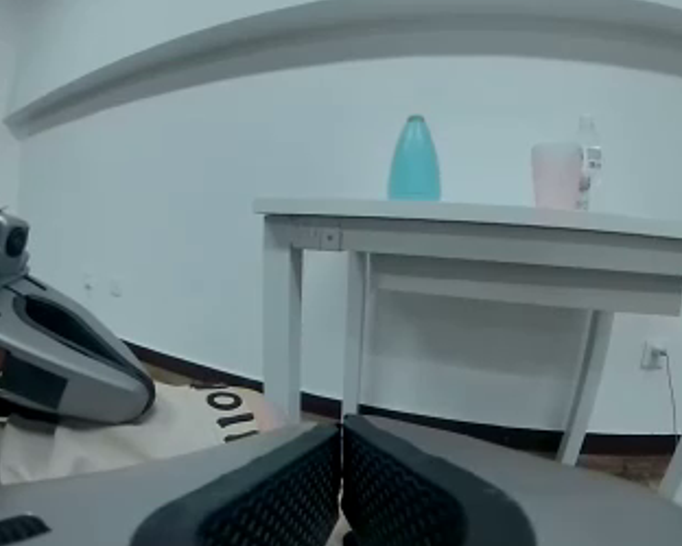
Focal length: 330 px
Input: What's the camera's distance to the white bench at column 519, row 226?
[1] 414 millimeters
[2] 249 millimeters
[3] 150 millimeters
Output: [1] 414 millimeters
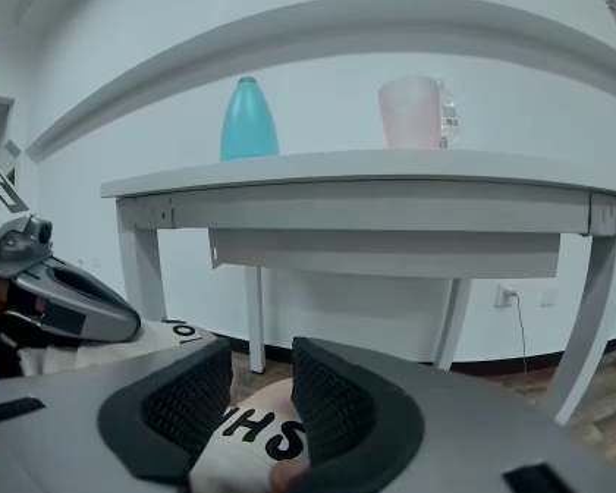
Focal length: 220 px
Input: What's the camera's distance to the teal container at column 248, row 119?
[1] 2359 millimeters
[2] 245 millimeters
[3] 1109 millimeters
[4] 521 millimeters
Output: [2] 245 millimeters
